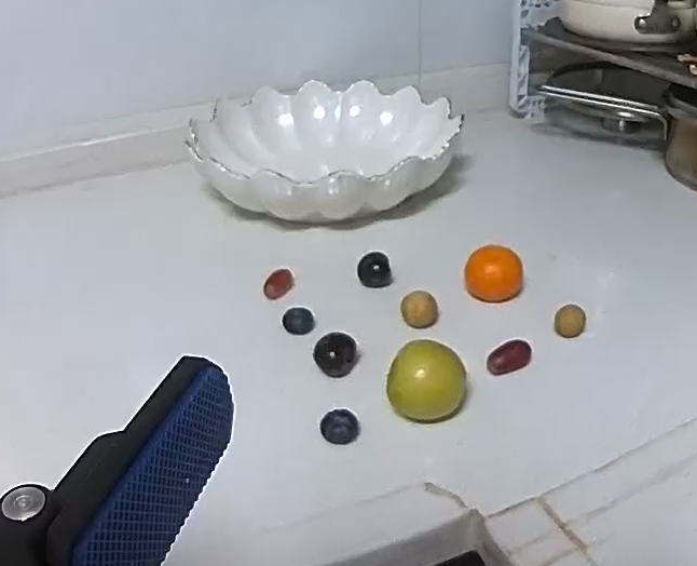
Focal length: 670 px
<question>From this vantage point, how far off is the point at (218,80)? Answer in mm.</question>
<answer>756 mm, roughly.</answer>
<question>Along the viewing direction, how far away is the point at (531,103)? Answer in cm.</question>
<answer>Estimated at 83.1 cm.</answer>
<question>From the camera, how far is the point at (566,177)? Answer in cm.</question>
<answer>68.2 cm.</answer>
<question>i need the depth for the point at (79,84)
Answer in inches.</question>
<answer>Its depth is about 27.7 in.</answer>
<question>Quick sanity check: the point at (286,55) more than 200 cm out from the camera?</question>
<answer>no</answer>
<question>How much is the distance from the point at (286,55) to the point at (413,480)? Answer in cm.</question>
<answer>About 56.7 cm.</answer>
